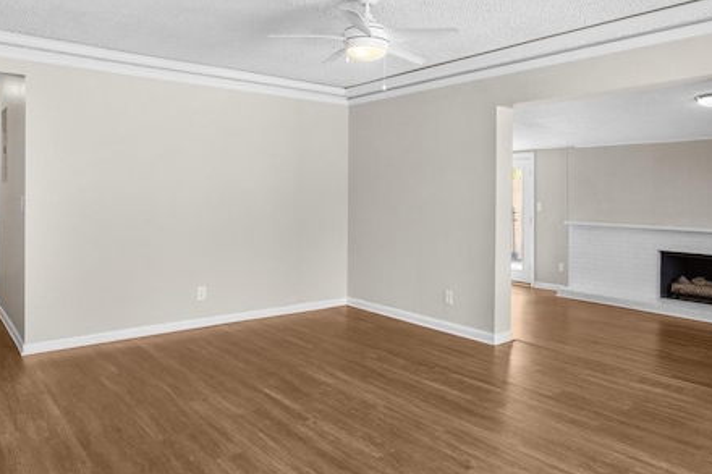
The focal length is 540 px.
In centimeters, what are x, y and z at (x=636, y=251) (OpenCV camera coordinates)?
(354, 18, 660)

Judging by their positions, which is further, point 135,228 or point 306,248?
point 306,248

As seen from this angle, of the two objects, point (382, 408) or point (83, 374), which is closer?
point (382, 408)

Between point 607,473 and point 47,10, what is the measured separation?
4273 mm

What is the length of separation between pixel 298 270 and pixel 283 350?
1.53 metres

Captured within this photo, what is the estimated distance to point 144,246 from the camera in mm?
5135

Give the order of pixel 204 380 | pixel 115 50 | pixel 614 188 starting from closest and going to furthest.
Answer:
pixel 204 380 < pixel 115 50 < pixel 614 188

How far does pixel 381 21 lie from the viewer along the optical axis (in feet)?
11.9

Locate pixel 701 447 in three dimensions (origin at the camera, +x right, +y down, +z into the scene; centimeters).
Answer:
(181, 110, 278)

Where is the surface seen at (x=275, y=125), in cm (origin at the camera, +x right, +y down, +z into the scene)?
(-85, -120, 581)

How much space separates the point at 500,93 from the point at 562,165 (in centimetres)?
336

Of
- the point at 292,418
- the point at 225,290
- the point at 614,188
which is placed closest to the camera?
the point at 292,418

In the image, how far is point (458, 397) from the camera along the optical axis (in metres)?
3.56

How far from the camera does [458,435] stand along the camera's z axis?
9.82ft

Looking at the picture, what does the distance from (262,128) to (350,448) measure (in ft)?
12.3

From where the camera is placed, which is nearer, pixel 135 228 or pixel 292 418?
pixel 292 418

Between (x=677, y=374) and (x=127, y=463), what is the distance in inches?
144

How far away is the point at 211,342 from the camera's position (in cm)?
495

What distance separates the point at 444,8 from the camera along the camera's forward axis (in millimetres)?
3377

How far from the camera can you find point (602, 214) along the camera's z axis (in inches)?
277

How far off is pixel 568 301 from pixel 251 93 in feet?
15.0

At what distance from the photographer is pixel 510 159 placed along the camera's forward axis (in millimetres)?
4830

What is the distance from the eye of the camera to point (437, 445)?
2.88 meters
